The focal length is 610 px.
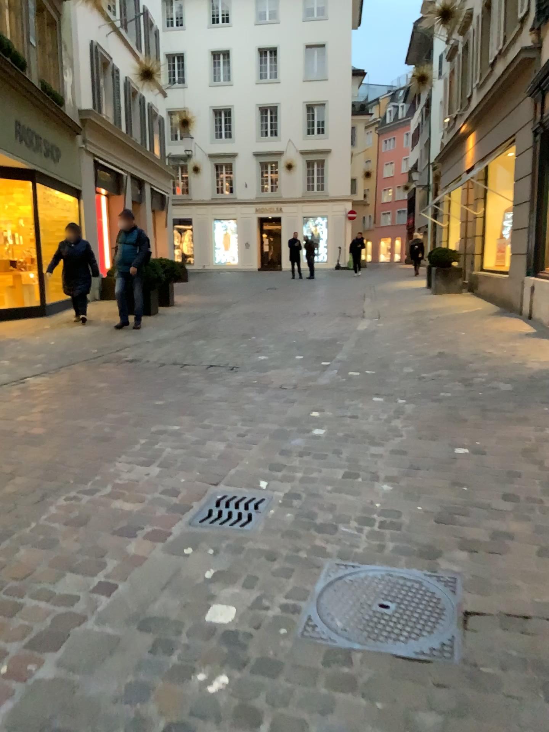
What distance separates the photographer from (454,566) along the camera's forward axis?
2.28 m

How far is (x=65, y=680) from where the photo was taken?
1.75 m

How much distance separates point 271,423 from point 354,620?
2.14 meters

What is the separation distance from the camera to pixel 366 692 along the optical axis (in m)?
1.66

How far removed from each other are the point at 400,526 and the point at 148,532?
3.56ft

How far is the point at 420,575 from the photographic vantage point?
2236 mm

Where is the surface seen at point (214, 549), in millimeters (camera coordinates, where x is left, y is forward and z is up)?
(240, 2484, -781)

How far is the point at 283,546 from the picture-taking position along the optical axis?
98.1 inches

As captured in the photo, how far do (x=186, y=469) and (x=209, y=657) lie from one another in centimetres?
154

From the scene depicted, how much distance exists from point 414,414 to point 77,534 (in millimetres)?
2476

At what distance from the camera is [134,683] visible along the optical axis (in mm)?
1729

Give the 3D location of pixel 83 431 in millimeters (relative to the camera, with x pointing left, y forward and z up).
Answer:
(1229, 3926, -477)

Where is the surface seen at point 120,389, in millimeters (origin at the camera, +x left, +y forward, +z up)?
(1247, 4949, -252)

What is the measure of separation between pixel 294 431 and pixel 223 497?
1.03 metres

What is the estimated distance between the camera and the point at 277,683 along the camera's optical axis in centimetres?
170

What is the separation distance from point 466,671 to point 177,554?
3.87 ft

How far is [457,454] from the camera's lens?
11.3ft

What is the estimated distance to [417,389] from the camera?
16.0 ft

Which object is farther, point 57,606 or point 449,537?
point 449,537
